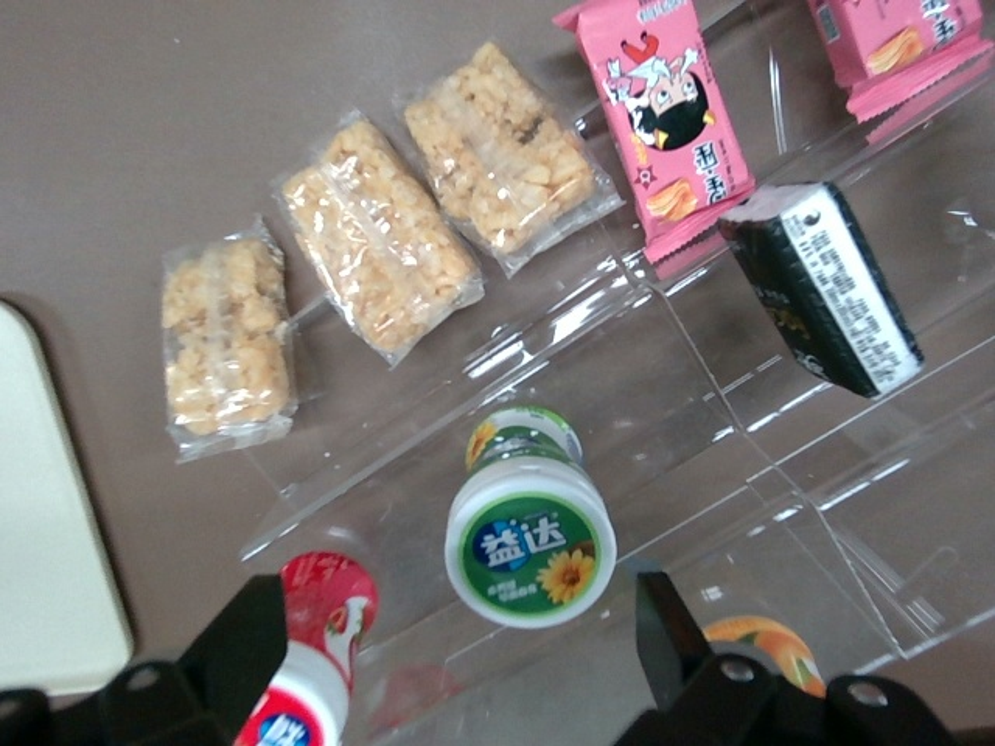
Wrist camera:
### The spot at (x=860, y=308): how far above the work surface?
14.3 cm.

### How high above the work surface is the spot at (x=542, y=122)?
3.9 cm.

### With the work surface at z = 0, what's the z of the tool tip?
20.4 cm.

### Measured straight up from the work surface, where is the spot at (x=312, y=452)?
0.0 cm.

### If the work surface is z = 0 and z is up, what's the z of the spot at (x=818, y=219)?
14.3 cm.

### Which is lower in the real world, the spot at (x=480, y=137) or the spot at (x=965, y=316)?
The spot at (x=965, y=316).

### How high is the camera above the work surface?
34.3 cm.

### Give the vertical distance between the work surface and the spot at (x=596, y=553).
16.9 cm.

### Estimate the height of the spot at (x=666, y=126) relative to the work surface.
6.7 cm.

